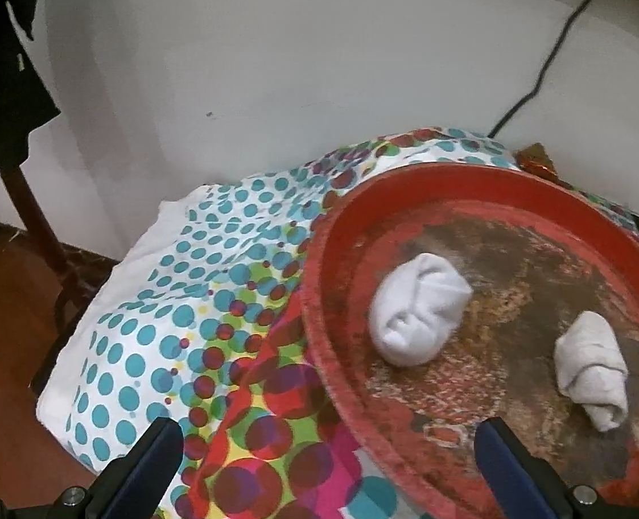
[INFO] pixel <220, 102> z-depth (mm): 530
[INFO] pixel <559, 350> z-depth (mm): 172
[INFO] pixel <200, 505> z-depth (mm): 131
